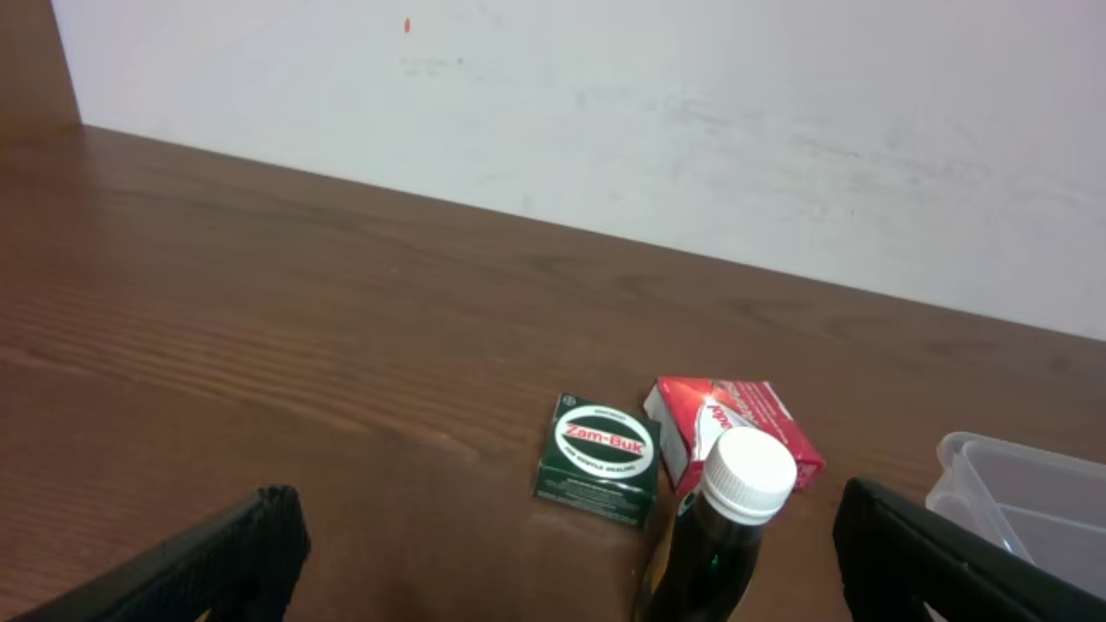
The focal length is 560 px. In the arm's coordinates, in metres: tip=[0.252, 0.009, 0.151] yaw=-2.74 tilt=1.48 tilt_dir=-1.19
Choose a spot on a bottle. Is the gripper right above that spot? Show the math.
Bottle: at (697, 576)
Where the gripper would land: below the picture
Gap right in the picture ≈ 0.075 m
Gap up in the picture ≈ 0.061 m
Picture right, in the arm's axes = (cos(yaw), sin(yaw)) = (cos(-2.74), sin(-2.74)) = (-0.920, -0.391)
Picture up, in the arm's axes = (-sin(yaw), cos(yaw)) = (0.391, -0.920)
Move = gap right × picture right + gap up × picture up = 0.075 × (-0.920, -0.391) + 0.061 × (0.391, -0.920) = (-0.045, -0.085) m
Target = tip + move = (0.252, 0.009) + (-0.045, -0.085) = (0.207, -0.076) m
Distance to move = √((-0.045)² + (-0.085)²) = 0.096 m
Lined up (within 0.02 m)? 0.096 ≥ 0.02, so no
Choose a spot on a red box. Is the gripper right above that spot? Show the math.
Red box: at (700, 406)
Where the gripper would land: below the picture
Gap right in the picture ≈ 0.114 m
Gap up in the picture ≈ 0.192 m
Picture right, in the arm's axes = (cos(yaw), sin(yaw)) = (cos(-2.74), sin(-2.74)) = (-0.920, -0.391)
Picture up, in the arm's axes = (-sin(yaw), cos(yaw)) = (0.391, -0.920)
Move = gap right × picture right + gap up × picture up = 0.114 × (-0.920, -0.391) + 0.192 × (0.391, -0.920) = (-0.030, -0.221) m
Target = tip + move = (0.252, 0.009) + (-0.030, -0.221) = (0.222, -0.212) m
Distance to move = √((-0.030)² + (-0.221)²) = 0.223 m
Lined up (within 0.02 m)? 0.223 ≥ 0.02, so no
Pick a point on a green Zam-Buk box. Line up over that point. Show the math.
Green Zam-Buk box: at (597, 465)
Where the gripper would land: below the picture
Gap right in the picture ≈ 0.051 m
Gap up in the picture ≈ 0.145 m
Picture right, in the arm's axes = (cos(yaw), sin(yaw)) = (cos(-2.74), sin(-2.74)) = (-0.920, -0.391)
Picture up, in the arm's axes = (-sin(yaw), cos(yaw)) = (0.391, -0.920)
Move = gap right × picture right + gap up × picture up = 0.051 × (-0.920, -0.391) + 0.145 × (0.391, -0.920) = (0.010, -0.153) m
Target = tip + move = (0.252, 0.009) + (0.010, -0.153) = (0.262, -0.144) m
Distance to move = √(0.010² + (-0.153)²) = 0.153 m
Lined up already (within 0.02 m)? 0.153 ≥ 0.02, so no
